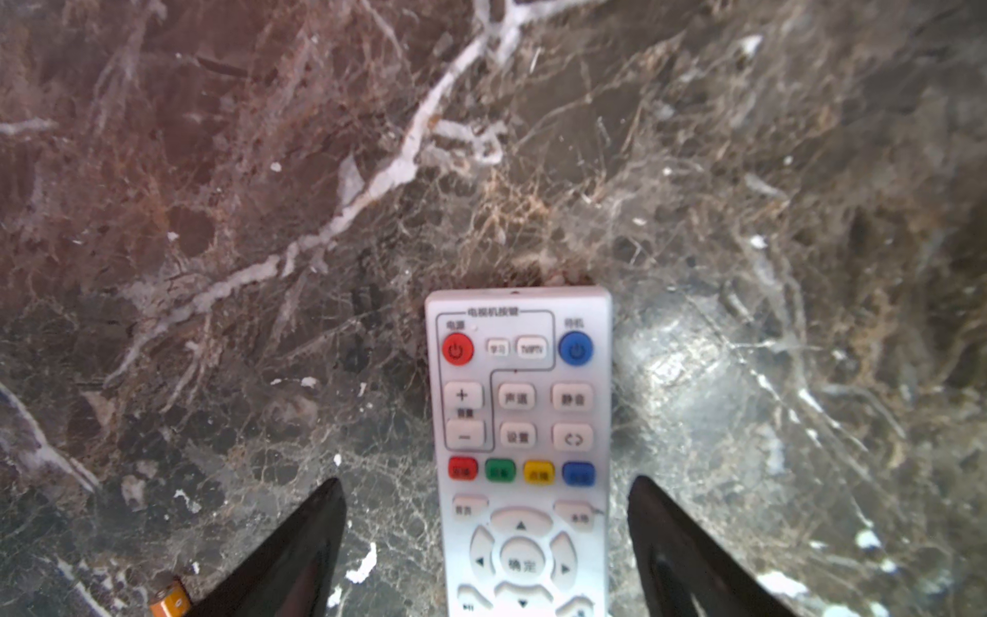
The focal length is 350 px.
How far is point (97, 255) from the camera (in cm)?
12.4
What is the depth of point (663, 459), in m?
0.108
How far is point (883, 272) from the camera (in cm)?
8.9
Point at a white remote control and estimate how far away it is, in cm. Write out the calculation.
Position in the image: (518, 345)
Edges: (436, 451), (609, 451)
Apparent size = 609 − 436 = 173 px
True size ≈ 4.8 cm
Depth = focal length × true size ÷ apparent size = 350 × 4.8 ÷ 173 = 9.7 cm
